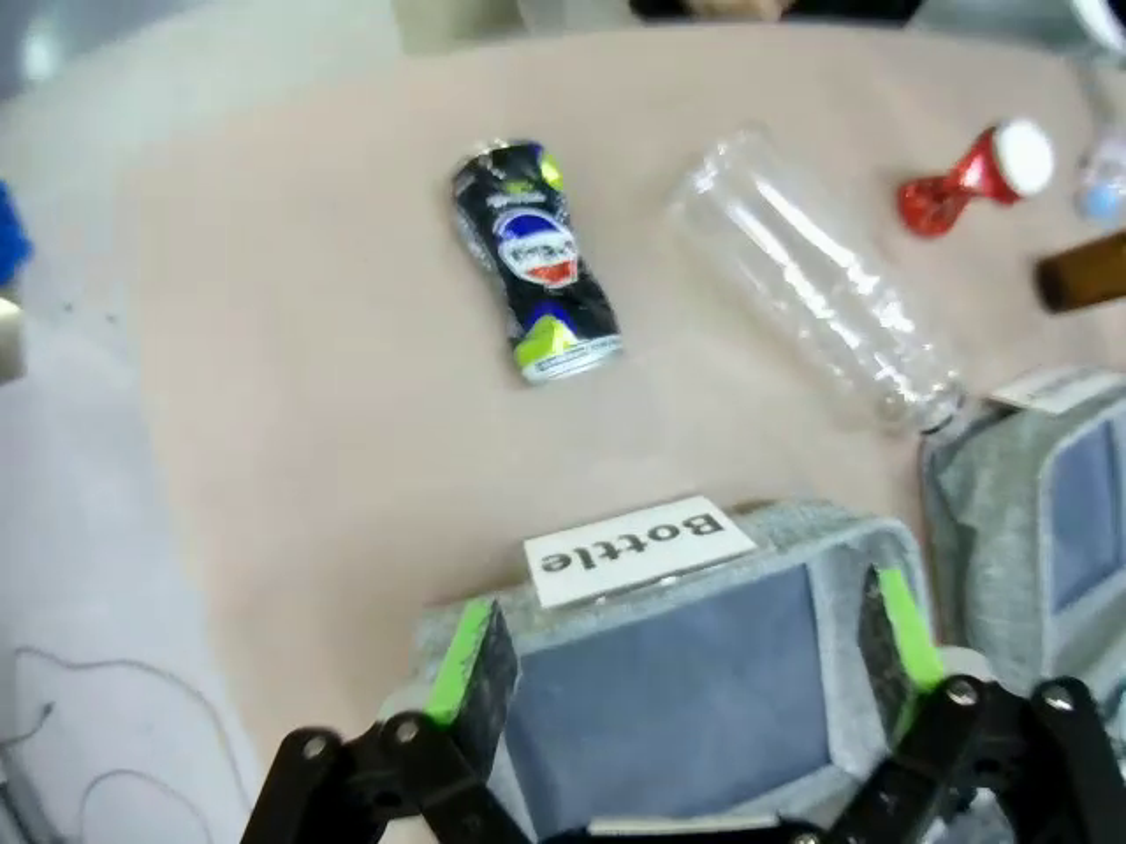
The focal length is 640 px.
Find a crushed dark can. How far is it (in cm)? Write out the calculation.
Pixel: (511, 203)
Edge pixels: (491, 275), (576, 242)
Apparent span = √((576 − 491)² + (275 − 242)²) = 91 px
Real span ≈ 4.9 cm
Depth = focal length × real span / apparent span = 640 × 4.9 / 91 = 34.5 cm
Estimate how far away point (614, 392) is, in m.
0.374
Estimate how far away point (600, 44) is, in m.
0.387
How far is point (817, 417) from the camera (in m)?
0.393
